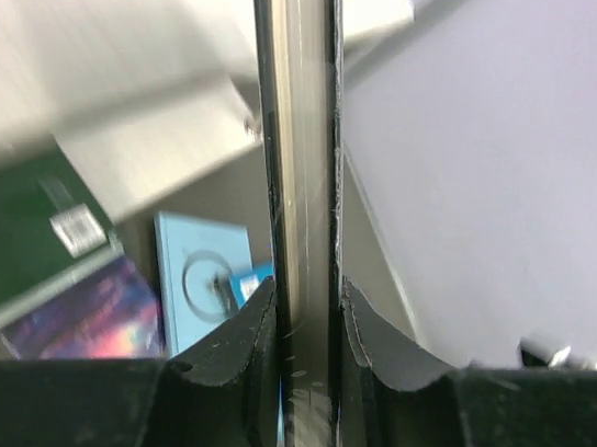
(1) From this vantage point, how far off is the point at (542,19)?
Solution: 70.4 centimeters
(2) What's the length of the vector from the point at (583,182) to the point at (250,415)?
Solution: 80.0 centimeters
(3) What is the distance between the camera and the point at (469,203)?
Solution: 83.4 centimeters
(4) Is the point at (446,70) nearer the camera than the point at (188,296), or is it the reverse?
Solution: The point at (188,296)
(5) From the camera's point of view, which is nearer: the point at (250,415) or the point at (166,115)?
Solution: The point at (250,415)
